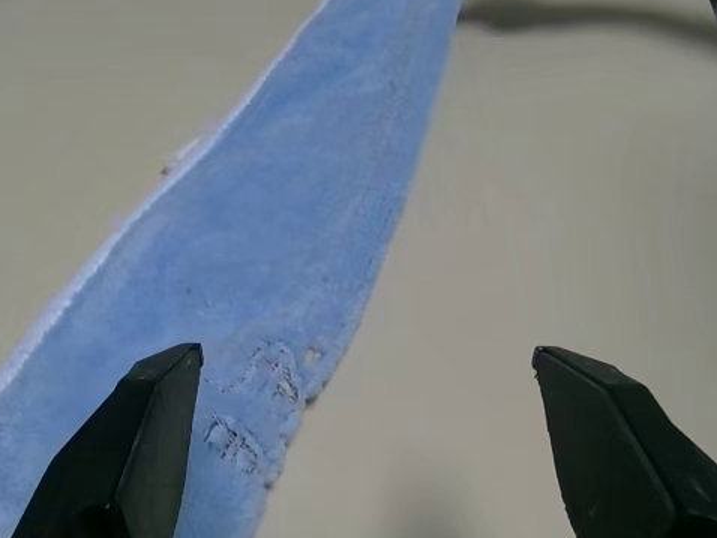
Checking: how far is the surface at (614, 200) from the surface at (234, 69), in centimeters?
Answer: 24.4 cm
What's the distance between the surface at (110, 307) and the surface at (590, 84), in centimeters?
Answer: 33.0 cm
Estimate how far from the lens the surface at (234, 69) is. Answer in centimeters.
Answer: 39.0 cm
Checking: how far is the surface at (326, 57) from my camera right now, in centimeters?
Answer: 38.6 cm
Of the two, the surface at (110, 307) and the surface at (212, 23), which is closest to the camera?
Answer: The surface at (110, 307)
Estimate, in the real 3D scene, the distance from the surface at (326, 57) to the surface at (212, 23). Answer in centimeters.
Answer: 12.0 cm
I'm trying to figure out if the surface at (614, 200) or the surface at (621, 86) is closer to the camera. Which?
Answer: The surface at (614, 200)
